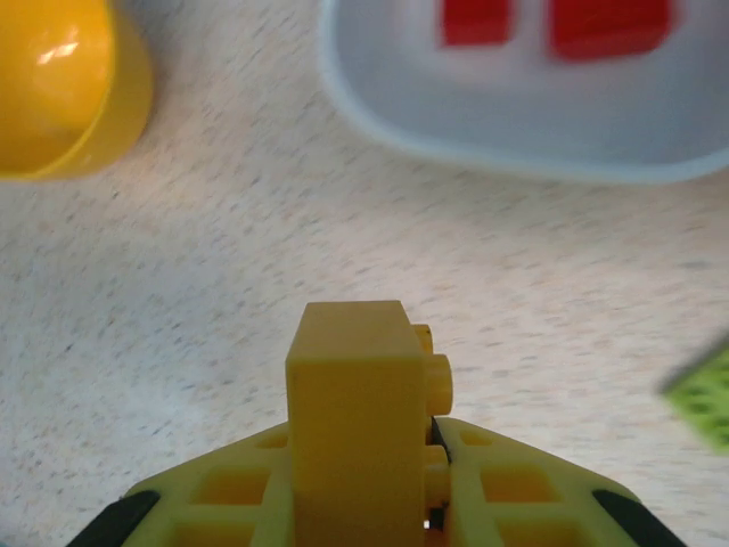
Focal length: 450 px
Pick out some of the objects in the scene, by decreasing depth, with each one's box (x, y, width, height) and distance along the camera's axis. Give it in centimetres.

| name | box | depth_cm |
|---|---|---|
| yellow bowl | [0, 0, 153, 180] | 25.3 |
| translucent plastic container | [321, 0, 408, 185] | 19.2 |
| green toy brick | [663, 336, 66, 119] | 18.3 |
| red block | [549, 0, 125, 62] | 18.1 |

